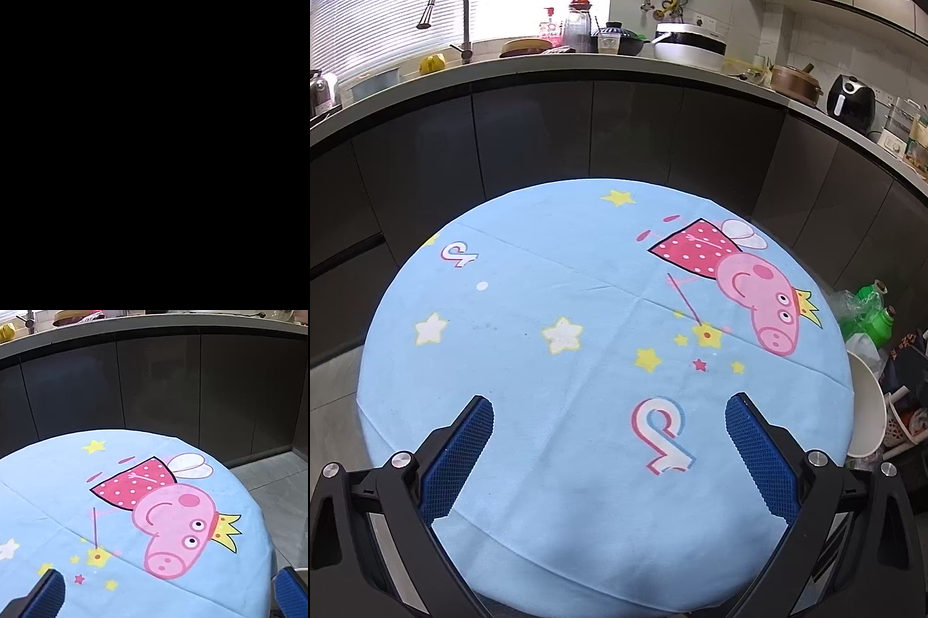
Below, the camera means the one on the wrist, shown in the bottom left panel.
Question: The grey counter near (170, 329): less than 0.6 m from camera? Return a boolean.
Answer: False

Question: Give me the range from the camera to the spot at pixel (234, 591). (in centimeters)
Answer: 22.5

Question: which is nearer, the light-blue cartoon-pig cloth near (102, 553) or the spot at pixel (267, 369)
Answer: light-blue cartoon-pig cloth near (102, 553)

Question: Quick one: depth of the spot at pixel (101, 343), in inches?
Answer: 32.2

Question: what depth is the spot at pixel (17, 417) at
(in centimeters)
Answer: 82.6

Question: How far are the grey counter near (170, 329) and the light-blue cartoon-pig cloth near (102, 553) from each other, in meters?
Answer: 0.851

